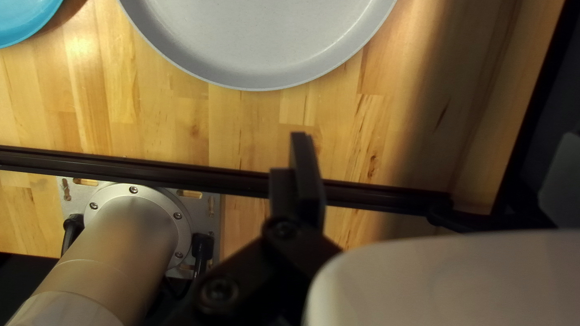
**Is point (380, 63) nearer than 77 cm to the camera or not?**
Yep

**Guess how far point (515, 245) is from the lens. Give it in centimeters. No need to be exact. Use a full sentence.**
Relative to the camera, point (515, 245) sits at a depth of 8 cm.

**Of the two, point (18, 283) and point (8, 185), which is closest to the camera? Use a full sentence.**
Between point (18, 283) and point (8, 185), the lens is nearest to point (8, 185).

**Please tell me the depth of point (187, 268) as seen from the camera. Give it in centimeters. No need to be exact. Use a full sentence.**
The distance between the lens and point (187, 268) is 49 cm.

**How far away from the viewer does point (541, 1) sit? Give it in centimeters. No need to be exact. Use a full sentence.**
From the viewpoint of this photo, point (541, 1) is 36 cm away.

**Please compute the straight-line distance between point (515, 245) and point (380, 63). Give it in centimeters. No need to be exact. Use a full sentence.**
The distance from point (515, 245) to point (380, 63) is 32 cm.

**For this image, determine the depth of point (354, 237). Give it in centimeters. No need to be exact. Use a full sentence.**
In this image, the depth of point (354, 237) is roughly 47 cm.

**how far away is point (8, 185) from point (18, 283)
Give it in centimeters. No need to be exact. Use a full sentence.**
Taking depth into account, point (18, 283) and point (8, 185) are 17 cm apart.

